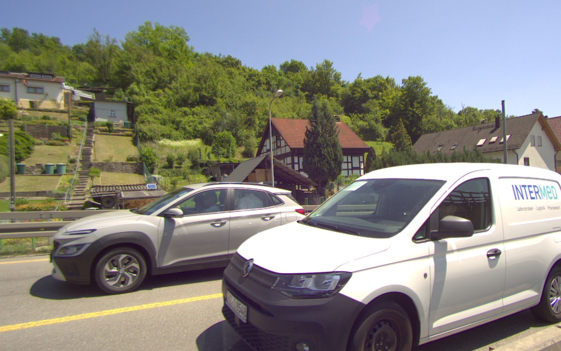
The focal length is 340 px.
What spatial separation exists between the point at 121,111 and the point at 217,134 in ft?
57.6

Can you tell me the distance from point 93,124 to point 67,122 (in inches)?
279

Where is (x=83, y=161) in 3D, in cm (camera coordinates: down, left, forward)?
(-135, 1984, 3521)

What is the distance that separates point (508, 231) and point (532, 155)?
50.1m

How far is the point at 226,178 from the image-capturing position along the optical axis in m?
30.3

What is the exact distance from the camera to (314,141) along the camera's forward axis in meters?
27.8

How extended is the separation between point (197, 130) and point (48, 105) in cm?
2315

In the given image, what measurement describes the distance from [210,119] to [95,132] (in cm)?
1520

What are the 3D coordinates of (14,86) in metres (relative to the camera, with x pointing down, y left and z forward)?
(-12.37, 38.53, 51.63)

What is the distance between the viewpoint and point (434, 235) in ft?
10.2

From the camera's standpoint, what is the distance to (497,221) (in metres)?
3.30

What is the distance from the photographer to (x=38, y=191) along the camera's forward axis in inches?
954

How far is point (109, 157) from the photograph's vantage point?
35537mm

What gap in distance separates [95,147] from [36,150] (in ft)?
18.1

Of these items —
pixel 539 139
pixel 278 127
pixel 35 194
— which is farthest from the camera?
pixel 539 139

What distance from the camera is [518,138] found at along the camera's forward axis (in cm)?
3976

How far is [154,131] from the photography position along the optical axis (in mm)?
46002

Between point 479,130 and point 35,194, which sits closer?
point 35,194

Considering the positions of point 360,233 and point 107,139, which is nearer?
point 360,233

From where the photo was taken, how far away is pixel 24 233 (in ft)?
23.7

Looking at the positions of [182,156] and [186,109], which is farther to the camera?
[186,109]

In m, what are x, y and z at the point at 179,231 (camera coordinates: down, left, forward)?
(0.82, 1.53, 5.17)

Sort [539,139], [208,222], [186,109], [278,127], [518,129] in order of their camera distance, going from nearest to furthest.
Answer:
1. [208,222]
2. [278,127]
3. [518,129]
4. [539,139]
5. [186,109]
